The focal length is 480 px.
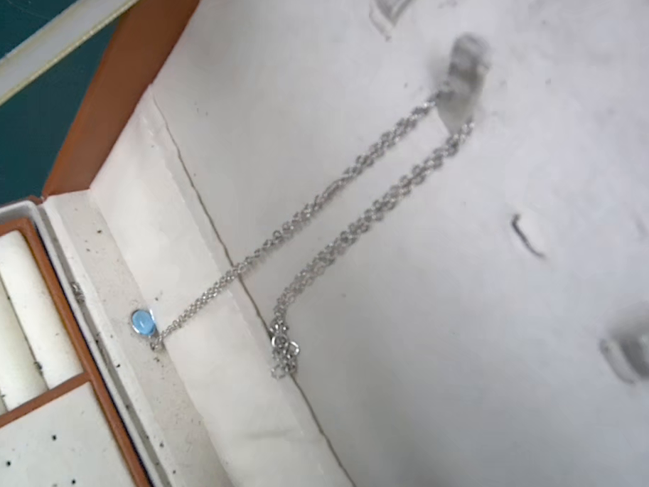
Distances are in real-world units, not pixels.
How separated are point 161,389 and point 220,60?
4.28 inches

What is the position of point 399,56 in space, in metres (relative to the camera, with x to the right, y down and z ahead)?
(0.015, -0.039, 0.117)

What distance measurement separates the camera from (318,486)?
149 millimetres

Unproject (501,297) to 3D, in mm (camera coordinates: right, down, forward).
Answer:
(37, 12, 119)

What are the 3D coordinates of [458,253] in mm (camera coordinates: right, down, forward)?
(29, 3, 121)

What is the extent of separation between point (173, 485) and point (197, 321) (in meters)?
0.054

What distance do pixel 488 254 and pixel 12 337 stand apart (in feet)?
0.482

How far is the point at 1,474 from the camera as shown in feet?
0.413

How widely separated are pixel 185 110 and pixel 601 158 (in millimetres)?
109

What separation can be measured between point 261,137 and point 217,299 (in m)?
0.053

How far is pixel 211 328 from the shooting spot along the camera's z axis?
0.535ft

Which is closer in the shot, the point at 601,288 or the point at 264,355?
the point at 601,288

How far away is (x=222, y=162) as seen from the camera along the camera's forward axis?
0.150m

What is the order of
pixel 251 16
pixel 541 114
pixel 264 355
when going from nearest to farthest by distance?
pixel 541 114
pixel 251 16
pixel 264 355

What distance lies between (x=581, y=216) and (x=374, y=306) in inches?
1.90

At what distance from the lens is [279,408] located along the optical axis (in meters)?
0.156

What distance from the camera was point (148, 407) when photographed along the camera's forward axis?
0.163 metres

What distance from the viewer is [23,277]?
0.155m

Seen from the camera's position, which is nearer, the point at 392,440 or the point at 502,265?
the point at 502,265

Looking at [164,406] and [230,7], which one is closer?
[230,7]

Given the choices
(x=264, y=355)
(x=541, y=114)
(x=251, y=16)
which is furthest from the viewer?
(x=264, y=355)

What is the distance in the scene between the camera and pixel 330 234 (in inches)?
5.36

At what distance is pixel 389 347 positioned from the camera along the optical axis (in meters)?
0.136
